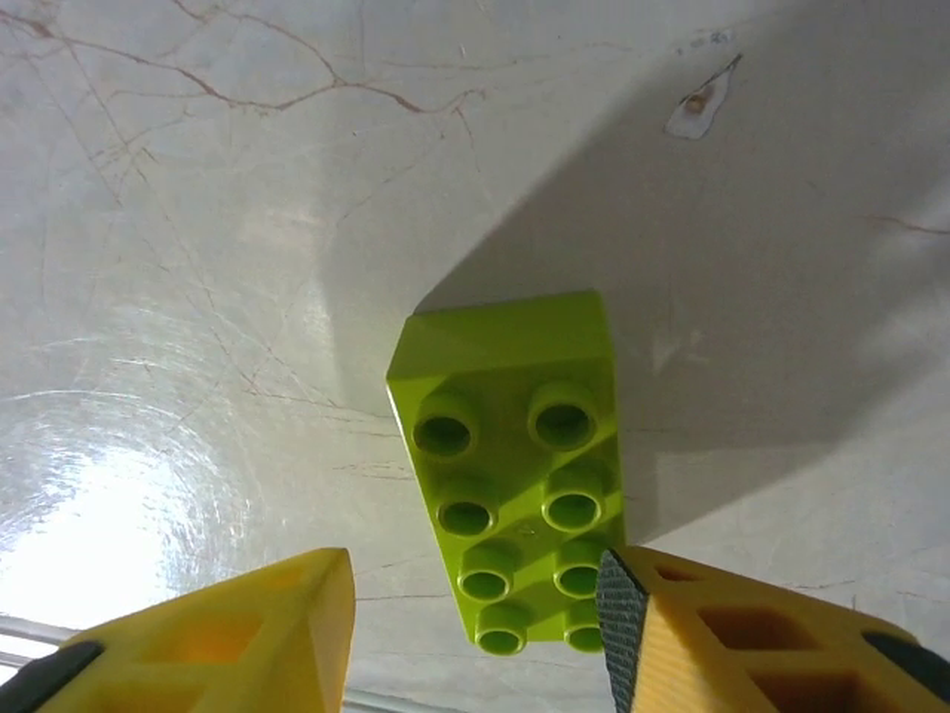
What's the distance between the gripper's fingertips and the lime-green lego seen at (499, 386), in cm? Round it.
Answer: About 3 cm.
